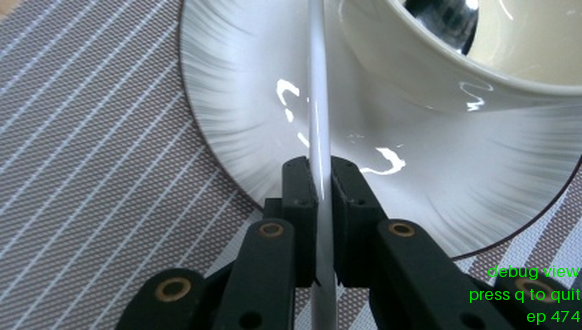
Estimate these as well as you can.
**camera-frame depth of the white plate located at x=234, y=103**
0.132 metres.

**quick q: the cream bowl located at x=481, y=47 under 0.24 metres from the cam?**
Yes.

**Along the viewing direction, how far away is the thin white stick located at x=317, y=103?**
0.104 metres.

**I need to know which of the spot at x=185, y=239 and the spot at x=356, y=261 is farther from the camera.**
The spot at x=185, y=239.

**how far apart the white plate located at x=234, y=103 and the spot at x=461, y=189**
0.112 metres.

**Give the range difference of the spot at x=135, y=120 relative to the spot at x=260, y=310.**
0.093 metres.

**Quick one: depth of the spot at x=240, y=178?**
0.113 metres.

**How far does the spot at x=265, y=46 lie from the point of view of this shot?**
0.143 metres.

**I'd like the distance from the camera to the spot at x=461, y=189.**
0.138 metres.

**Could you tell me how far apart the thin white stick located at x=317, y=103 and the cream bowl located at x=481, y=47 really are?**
0.093 metres.

